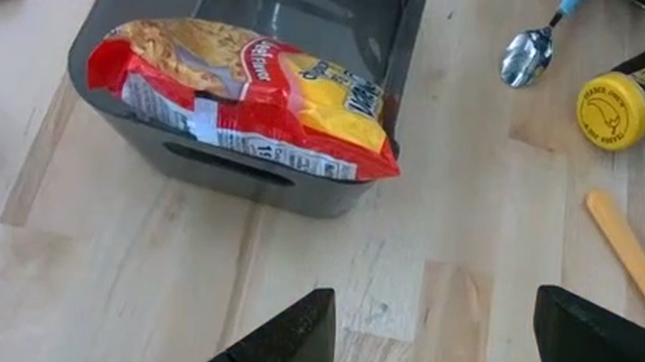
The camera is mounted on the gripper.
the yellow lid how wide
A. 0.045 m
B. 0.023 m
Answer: A. 0.045 m
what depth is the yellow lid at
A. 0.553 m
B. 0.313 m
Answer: B. 0.313 m
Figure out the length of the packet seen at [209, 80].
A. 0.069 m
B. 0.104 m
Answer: B. 0.104 m
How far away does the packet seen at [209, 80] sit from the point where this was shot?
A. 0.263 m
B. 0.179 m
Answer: B. 0.179 m
